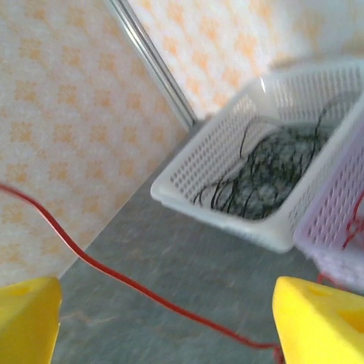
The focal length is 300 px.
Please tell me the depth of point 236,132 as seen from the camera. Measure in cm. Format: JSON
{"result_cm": 59.8}
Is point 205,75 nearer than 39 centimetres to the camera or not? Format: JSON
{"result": false}
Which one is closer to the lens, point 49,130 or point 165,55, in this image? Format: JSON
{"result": "point 49,130"}
